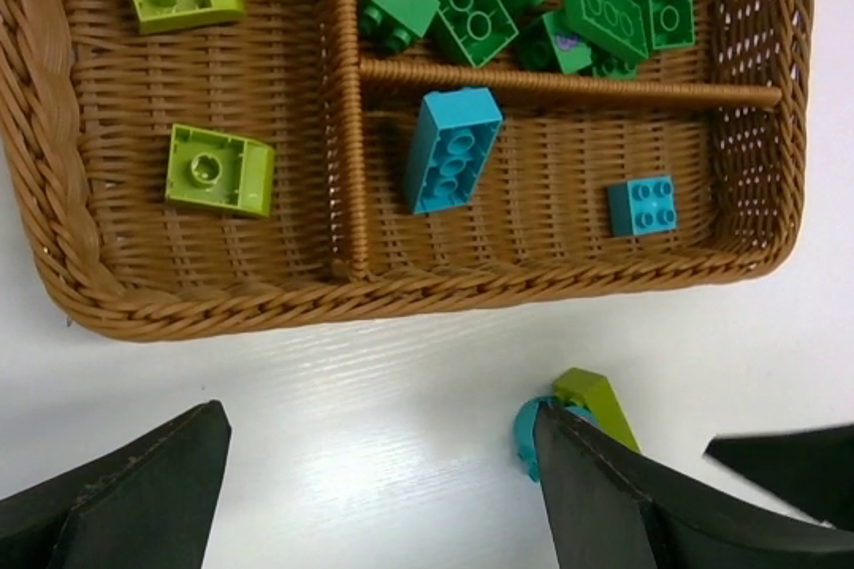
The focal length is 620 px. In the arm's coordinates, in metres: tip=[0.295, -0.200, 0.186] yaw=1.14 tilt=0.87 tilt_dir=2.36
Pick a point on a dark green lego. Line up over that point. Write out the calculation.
Dark green lego: at (398, 7)
Going straight down, the gripper lands at: (258, 353)
Gap right in the picture: about 0.059 m
Gap up in the picture: about 0.159 m
Picture right, in the arm's axes = (cos(yaw), sin(yaw)) = (cos(1.14), sin(1.14)) = (0.418, 0.909)
Picture up, in the arm's axes = (-sin(yaw), cos(yaw)) = (-0.909, 0.418)
Move = gap right * picture right + gap up * picture up = 0.059 * (0.418, 0.909) + 0.159 * (-0.909, 0.418) = (-0.120, 0.120) m
Goal = tip + move = (0.295, -0.200) + (-0.120, 0.120) = (0.175, -0.080) m
Length of the move = sqrt((-0.120)^2 + 0.120^2) = 0.170 m
Lined up before the move (within 0.02 m)? 0.170 >= 0.02, so no
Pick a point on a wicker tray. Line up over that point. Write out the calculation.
Wicker tray: at (89, 94)
Going straight down, the gripper lands at: (258, 353)
Gap right in the picture: about -0.072 m
Gap up in the picture: about 0.118 m
Picture right, in the arm's axes = (cos(yaw), sin(yaw)) = (cos(1.14), sin(1.14)) = (0.418, 0.909)
Picture up, in the arm's axes = (-sin(yaw), cos(yaw)) = (-0.909, 0.418)
Move = gap right * picture right + gap up * picture up = -0.072 * (0.418, 0.909) + 0.118 * (-0.909, 0.418) = (-0.137, -0.016) m
Goal = tip + move = (0.295, -0.200) + (-0.137, -0.016) = (0.158, -0.216) m
Length of the move = sqrt((-0.137)^2 + (-0.016)^2) = 0.138 m
Lined up before the move (within 0.02 m)? 0.138 >= 0.02, so no
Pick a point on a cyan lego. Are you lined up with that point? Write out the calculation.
Cyan lego: at (458, 124)
Going straight down, the gripper lands at: (258, 353)
Gap right in the picture: about 0.076 m
Gap up in the picture: about 0.102 m
Picture right, in the arm's axes = (cos(yaw), sin(yaw)) = (cos(1.14), sin(1.14)) = (0.418, 0.909)
Picture up, in the arm's axes = (-sin(yaw), cos(yaw)) = (-0.909, 0.418)
Move = gap right * picture right + gap up * picture up = 0.076 * (0.418, 0.909) + 0.102 * (-0.909, 0.418) = (-0.061, 0.112) m
Goal = tip + move = (0.295, -0.200) + (-0.061, 0.112) = (0.234, -0.088) m
Length of the move = sqrt((-0.061)^2 + 0.112^2) = 0.128 m
Lined up (within 0.02 m)? 0.128 >= 0.02, so no
